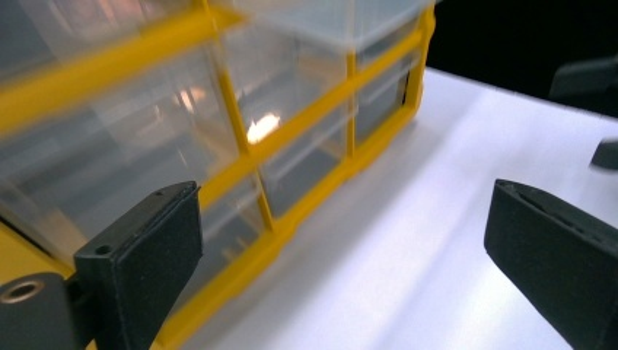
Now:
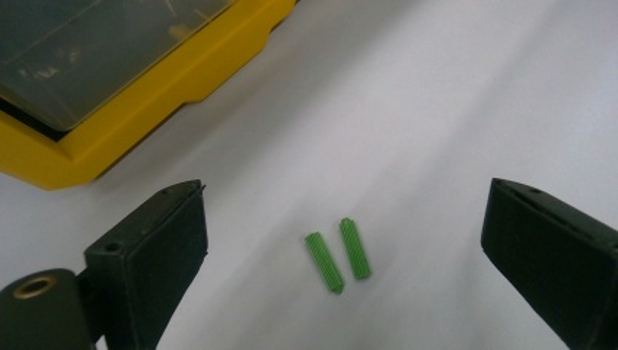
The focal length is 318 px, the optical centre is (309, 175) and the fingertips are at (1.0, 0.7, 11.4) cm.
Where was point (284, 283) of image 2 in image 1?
out of view
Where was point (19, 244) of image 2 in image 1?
out of view
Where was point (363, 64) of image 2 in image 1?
[339, 269]
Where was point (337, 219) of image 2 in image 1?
out of view
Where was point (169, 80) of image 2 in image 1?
[221, 288]
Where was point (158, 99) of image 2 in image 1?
[213, 300]
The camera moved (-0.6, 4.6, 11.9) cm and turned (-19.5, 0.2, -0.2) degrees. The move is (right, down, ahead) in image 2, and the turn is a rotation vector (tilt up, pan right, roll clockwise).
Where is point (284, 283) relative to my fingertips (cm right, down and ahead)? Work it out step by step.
Same point in image 1: out of view, so can't triangulate
Estimated depth ~ 13.1 cm
Right of the camera = (x - centre x) * depth / focal length = (284 - 309) * 13.1 / 318 = -1.0 cm
Down from the camera = (y - centre y) * depth / focal length = (283 - 175) * 13.1 / 318 = 4.4 cm
Offset = (right, down, depth) - fingertips = (-1.0, 4.4, 13.1) - (1.0, 0.7, 11.4) = (-2.0, 3.7, 1.7) cm
Between the fingers? no
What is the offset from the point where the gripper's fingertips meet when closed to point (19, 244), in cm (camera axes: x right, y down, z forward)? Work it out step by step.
Same point in image 1: out of view, so can't triangulate
Estimated depth ~ 14.7 cm
Right of the camera ~ -13.6 cm
Down from the camera ~ 3.2 cm
Offset = (right, down, depth) - fingertips = (-13.6, 3.2, 14.7) - (1.0, 0.7, 11.4) = (-14.6, 2.5, 3.3) cm
Between the fingers? no
